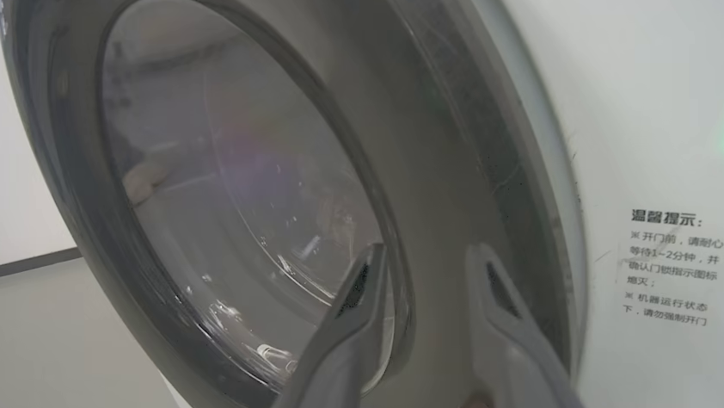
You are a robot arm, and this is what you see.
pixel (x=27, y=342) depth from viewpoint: 43.4 in
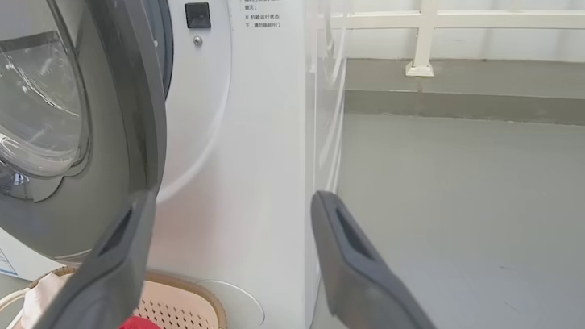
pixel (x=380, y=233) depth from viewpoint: 29.6 in
